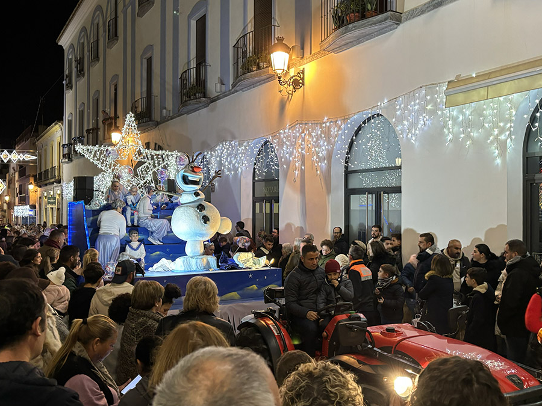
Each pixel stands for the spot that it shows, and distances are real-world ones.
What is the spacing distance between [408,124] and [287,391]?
8638 mm

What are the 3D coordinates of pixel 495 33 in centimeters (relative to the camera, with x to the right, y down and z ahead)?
(357, -270, 866)

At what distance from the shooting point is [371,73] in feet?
37.2

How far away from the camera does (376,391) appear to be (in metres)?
4.58

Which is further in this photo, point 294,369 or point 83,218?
point 83,218

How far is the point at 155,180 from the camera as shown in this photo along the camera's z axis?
64.0 feet

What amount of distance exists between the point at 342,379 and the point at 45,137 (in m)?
48.5

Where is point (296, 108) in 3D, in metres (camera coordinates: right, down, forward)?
(0.64, -2.37, 13.84)

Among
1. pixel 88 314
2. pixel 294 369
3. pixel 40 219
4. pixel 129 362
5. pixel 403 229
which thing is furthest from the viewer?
pixel 40 219

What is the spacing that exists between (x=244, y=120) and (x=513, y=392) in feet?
42.6

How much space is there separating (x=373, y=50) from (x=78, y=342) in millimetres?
9442

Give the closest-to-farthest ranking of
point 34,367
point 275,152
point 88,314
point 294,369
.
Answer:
point 34,367 < point 294,369 < point 88,314 < point 275,152

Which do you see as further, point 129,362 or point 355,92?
point 355,92

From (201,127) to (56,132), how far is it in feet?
89.4

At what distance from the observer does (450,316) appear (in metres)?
5.18

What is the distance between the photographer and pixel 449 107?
928 centimetres

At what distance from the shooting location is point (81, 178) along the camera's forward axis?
13.9 meters

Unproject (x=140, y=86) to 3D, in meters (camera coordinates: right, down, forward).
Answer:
(-5.70, -5.06, 24.29)

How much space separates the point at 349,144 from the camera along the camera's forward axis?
12.7 metres

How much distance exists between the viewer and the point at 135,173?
19222 millimetres

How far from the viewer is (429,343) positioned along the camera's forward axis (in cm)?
494

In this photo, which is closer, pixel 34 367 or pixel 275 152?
pixel 34 367

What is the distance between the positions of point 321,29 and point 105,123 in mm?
17205
